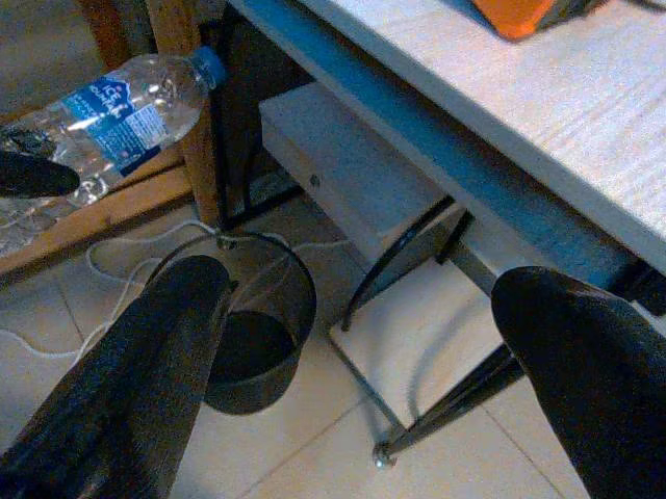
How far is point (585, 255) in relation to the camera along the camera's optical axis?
0.213 metres

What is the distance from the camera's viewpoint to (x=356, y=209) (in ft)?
1.994

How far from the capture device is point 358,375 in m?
0.844

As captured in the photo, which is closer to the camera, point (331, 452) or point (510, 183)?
point (510, 183)

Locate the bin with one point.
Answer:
(251, 323)

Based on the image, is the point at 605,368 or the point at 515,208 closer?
the point at 605,368

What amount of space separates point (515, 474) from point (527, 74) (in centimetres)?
78.8

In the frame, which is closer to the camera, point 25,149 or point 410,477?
point 25,149

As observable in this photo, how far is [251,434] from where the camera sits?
0.776m

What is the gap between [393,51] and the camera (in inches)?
8.25

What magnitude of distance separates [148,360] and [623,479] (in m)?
0.074

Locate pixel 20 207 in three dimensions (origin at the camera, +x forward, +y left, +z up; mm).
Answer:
(251, 187, 23)

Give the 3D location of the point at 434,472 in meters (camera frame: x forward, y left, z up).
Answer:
(0.763, -0.183, -0.411)

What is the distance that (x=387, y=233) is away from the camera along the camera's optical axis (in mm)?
599

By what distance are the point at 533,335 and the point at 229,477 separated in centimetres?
79.0

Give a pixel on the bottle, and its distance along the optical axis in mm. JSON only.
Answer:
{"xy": [109, 115], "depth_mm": 270}

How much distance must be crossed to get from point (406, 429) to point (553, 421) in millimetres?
720

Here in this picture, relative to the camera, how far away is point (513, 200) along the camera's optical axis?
22.7 cm

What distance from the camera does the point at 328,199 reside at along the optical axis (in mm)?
654
